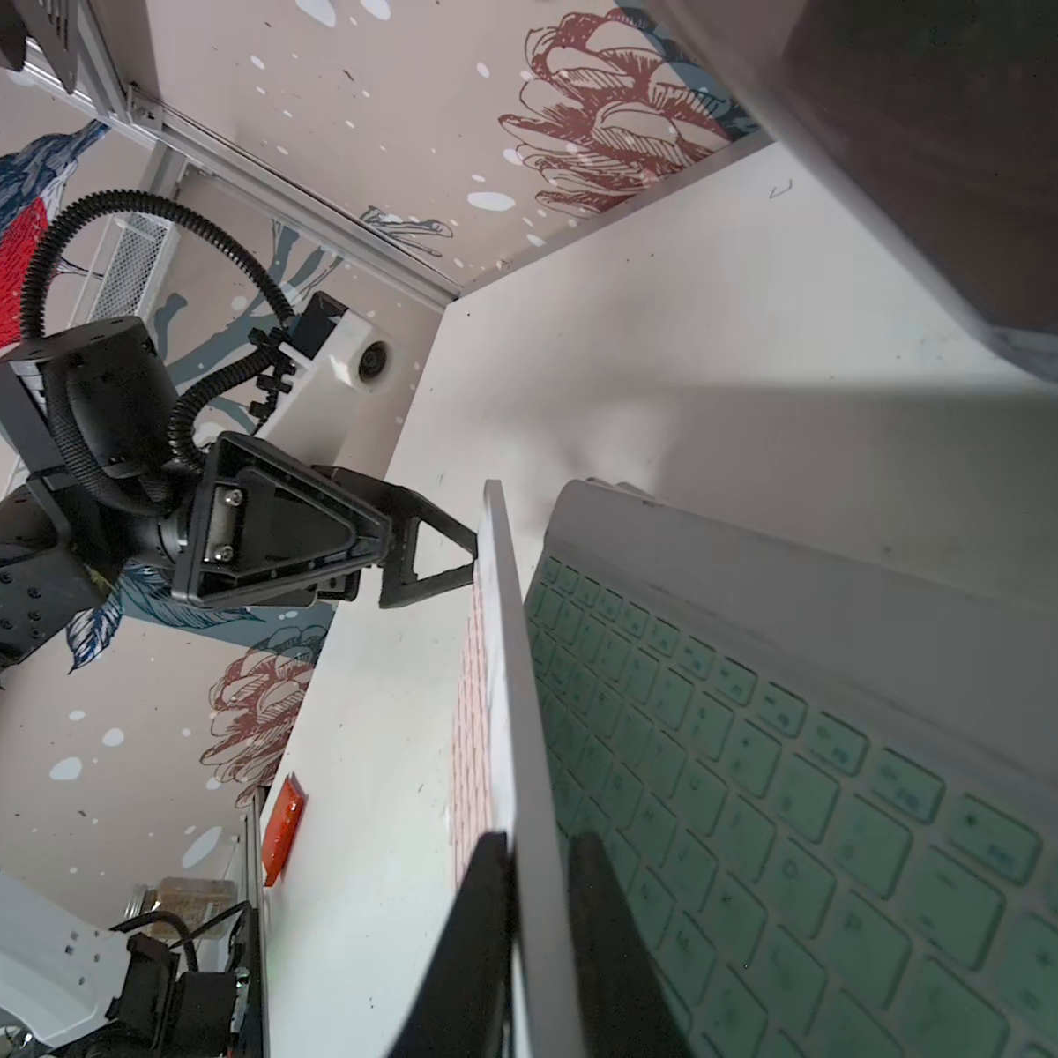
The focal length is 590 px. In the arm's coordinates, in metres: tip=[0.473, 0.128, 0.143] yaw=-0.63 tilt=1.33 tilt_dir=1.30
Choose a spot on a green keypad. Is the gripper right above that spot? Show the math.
Green keypad: pixel (794, 825)
Spot straight below the gripper: (809, 909)
Gap right in the picture ≈ 0.001 m
Gap up in the picture ≈ 0.016 m
Picture right, in the arm's axes = (cos(yaw), sin(yaw)) = (cos(-0.63), sin(-0.63)) = (0.808, -0.589)
Picture up, in the arm's axes = (-sin(yaw), cos(yaw)) = (0.589, 0.808)
Move = gap right · picture right + gap up · picture up = 0.001 · (0.808, -0.589) + 0.016 · (0.589, 0.808) = (0.010, 0.012) m
Target = tip + move = (0.473, 0.128) + (0.010, 0.012) = (0.483, 0.140) m
Distance to move = √(0.010² + 0.012²) = 0.016 m
Lined up (within 0.02 m)? 0.016 < 0.02, so yes
